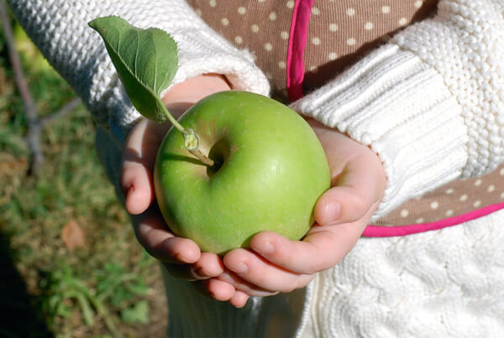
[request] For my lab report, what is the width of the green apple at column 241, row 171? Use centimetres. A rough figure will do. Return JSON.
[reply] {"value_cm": 8}
